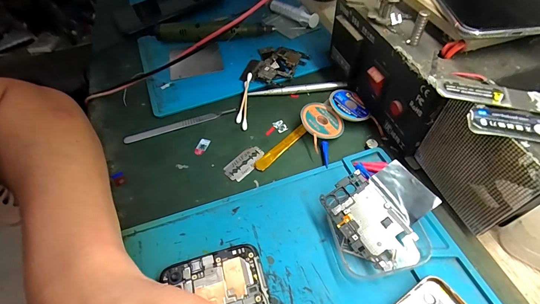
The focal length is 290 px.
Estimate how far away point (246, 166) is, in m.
0.28
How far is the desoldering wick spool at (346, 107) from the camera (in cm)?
30.0
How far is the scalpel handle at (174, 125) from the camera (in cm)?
31.0
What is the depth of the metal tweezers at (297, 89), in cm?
33.1
